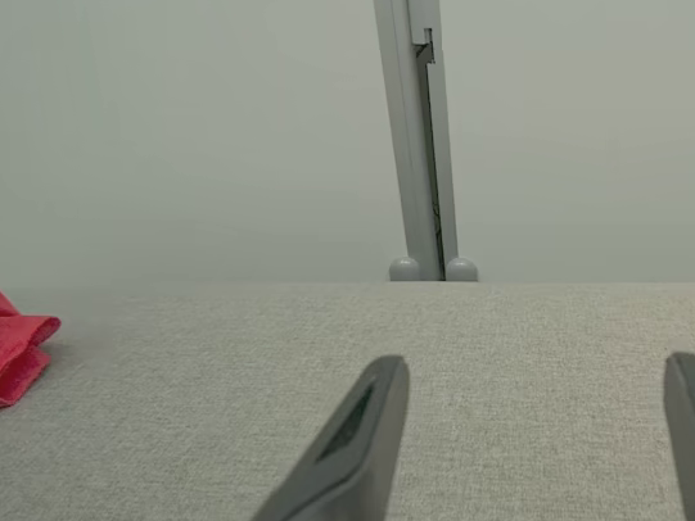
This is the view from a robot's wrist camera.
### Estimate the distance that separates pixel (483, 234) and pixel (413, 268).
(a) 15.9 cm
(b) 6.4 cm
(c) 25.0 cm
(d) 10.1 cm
(d) 10.1 cm

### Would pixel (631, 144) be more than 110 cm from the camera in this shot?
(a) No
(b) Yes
(a) No

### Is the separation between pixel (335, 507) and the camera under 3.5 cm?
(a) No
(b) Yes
(a) No

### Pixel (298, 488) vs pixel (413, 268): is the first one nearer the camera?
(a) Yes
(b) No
(a) Yes

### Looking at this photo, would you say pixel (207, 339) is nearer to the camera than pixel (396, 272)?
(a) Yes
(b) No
(a) Yes

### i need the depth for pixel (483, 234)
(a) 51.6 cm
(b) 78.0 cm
(b) 78.0 cm

